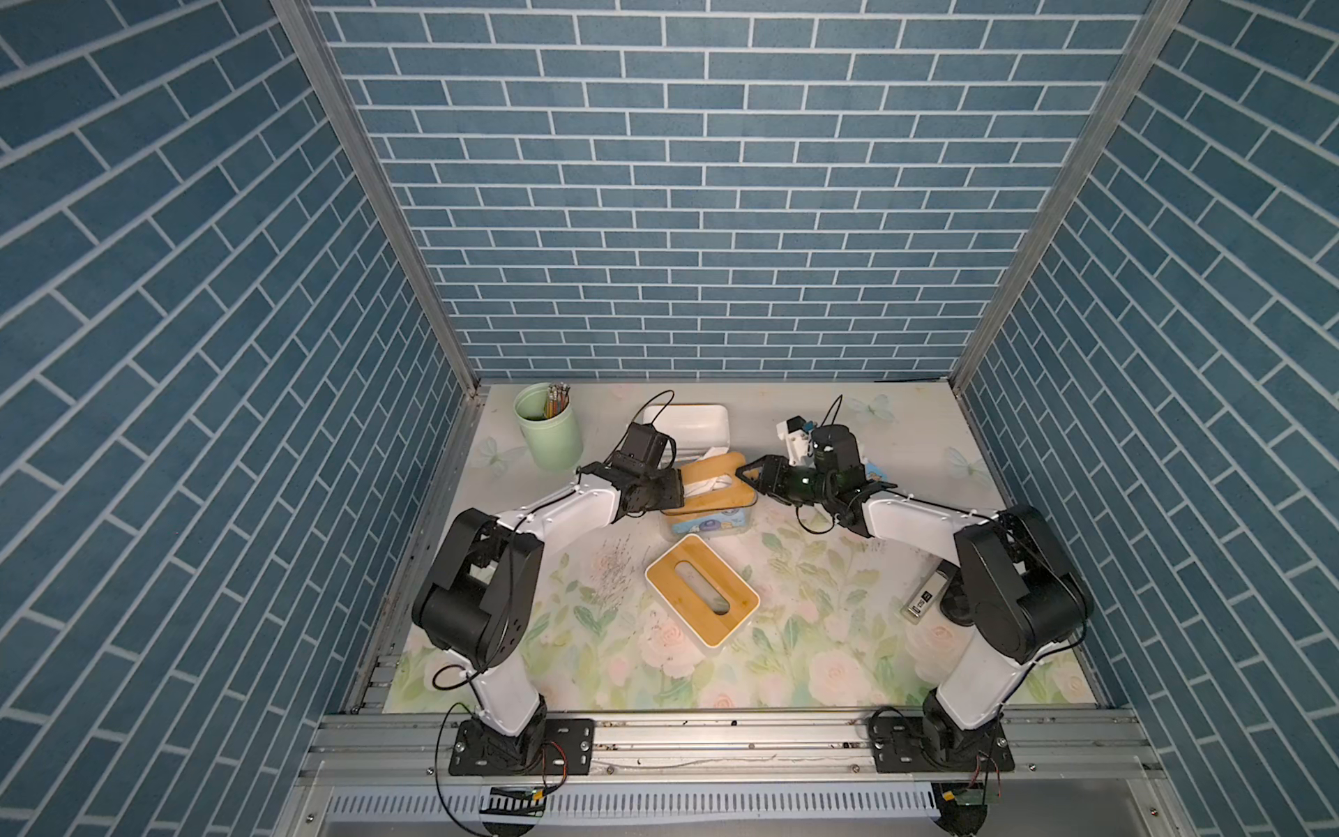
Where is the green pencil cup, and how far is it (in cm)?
(555, 442), 101.9 cm
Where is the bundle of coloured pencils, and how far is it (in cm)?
(557, 395), 95.8 cm
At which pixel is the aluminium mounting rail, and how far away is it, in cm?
(343, 751), 76.0 cm
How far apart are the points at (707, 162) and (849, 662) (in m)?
0.864
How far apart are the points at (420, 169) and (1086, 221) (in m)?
1.140
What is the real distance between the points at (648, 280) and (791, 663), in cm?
76.3
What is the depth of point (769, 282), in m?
1.062
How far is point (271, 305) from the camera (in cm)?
68.0
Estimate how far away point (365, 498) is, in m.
0.881
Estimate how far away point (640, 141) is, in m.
0.848
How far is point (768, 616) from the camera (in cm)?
88.0
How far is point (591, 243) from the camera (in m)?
0.990
